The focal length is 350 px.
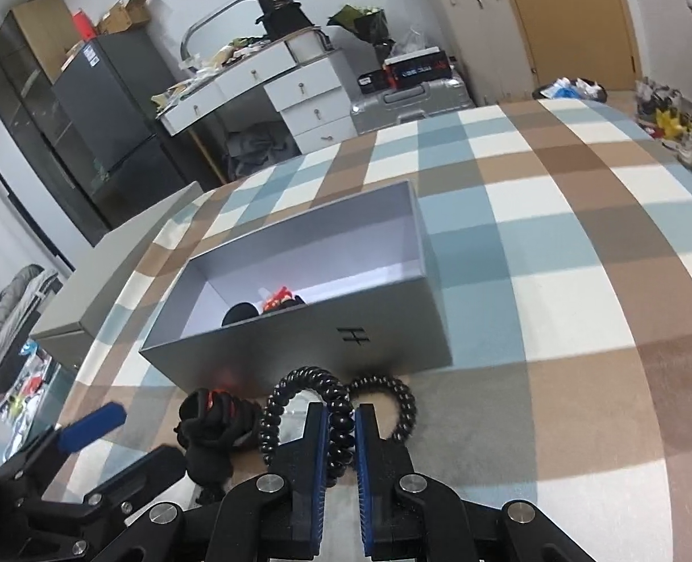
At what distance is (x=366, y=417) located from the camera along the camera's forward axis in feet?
0.340

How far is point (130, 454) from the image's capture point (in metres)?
0.218

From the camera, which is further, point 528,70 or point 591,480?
point 528,70

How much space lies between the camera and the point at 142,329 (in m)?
0.363

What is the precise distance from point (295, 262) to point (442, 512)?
215 mm

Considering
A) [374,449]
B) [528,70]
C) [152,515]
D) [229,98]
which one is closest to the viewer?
[152,515]

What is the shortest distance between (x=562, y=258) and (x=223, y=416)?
8.85 inches

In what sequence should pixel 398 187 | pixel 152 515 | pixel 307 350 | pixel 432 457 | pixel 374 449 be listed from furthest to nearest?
pixel 398 187 → pixel 307 350 → pixel 432 457 → pixel 374 449 → pixel 152 515

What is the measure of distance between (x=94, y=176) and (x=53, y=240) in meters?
0.986

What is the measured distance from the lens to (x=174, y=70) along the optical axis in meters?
1.785

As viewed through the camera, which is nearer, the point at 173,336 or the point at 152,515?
the point at 152,515

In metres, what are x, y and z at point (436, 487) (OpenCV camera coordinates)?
(0.022, 0.048, 0.070)

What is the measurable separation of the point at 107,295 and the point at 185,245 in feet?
0.470

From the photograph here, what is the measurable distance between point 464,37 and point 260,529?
1.587 meters

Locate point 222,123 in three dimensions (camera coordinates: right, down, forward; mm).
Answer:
(-786, -1038, 2009)

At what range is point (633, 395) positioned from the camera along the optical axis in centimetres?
11.8

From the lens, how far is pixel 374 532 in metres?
0.060

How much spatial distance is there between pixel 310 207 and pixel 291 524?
0.366 meters

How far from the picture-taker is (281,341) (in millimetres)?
170

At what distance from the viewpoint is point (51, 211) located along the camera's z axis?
2096 mm

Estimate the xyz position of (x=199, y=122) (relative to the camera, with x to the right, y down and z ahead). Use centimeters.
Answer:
(-87.9, -99.6, 186.2)

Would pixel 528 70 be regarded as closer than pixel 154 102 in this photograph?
Yes

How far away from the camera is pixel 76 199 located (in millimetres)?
2038
